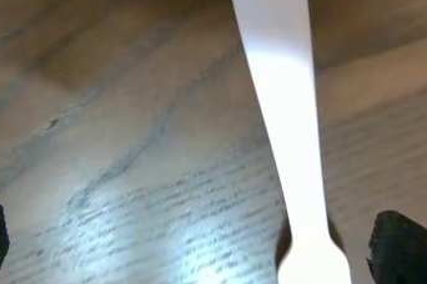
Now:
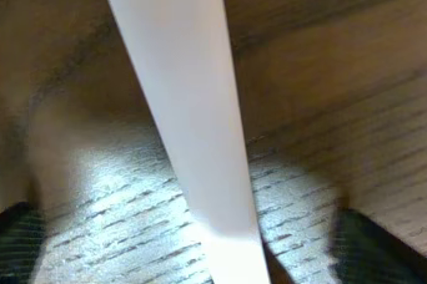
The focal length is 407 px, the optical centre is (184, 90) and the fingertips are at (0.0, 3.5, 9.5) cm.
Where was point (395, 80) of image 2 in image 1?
[409, 95]
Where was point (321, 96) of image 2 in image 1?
[361, 104]
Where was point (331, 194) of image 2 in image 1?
[365, 172]
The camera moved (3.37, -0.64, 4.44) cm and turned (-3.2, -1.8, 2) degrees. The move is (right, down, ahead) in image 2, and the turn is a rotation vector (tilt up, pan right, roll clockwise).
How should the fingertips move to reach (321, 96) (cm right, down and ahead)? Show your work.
In image 1: (361, 104)
Lens distortion: small
With the camera's turn undone = (361, 104) rotated by (3.2, 1.8, -2) degrees = (376, 75)
Disparity in x = 376 - 321 = 55 px
Pixels from centre = 376 - 184 = 192 px
Depth = (focal length × move right - pixels from centre × move ahead) / disparity = (407 × 3.37 - 192 × 4.44) / 55 = (1371.59 - 852.48) / 55 = 519.11 / 55 = 9.4 cm
Right of the camera = (x - centre x) × depth / focal length = (321 - 184) × 9.4 / 407 = 3.2 cm
Down from the camera = (y - centre y) × depth / focal length = (96 - 90) × 9.4 / 407 = 0.1 cm
From the fingertips = (right, down, depth) - fingertips = (3.2, 0.1, 9.4) - (0.0, 3.5, 9.5) = (3.2, -3.4, -0.1) cm
Between the fingers? no
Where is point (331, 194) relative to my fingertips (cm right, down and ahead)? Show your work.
In image 1: (365, 172)
Lens distortion: small
With the camera's turn undone = (365, 172) rotated by (3.2, 1.8, -2) degrees = (381, 143)
Disparity in y = 143 - 194 = -51 px
Pixels from centre = 143 - 90 = 53 px
Depth = (focal length × move down - pixels from centre × move ahead) / disparity = (407 × (-0.64) - 53 × 4.44) / (-51) = (-260.48 - 235.32) / (-51) = -495.8 / (-51) = 9.7 cm
Right of the camera = (x - centre x) × depth / focal length = (331 - 184) × 9.7 / 407 = 3.5 cm
Down from the camera = (y - centre y) × depth / focal length = (194 - 90) × 9.7 / 407 = 2.5 cm
From the fingertips = (right, down, depth) - fingertips = (3.5, 2.5, 9.7) - (0.0, 3.5, 9.5) = (3.5, -1.0, 0.2) cm
Between the fingers? maybe
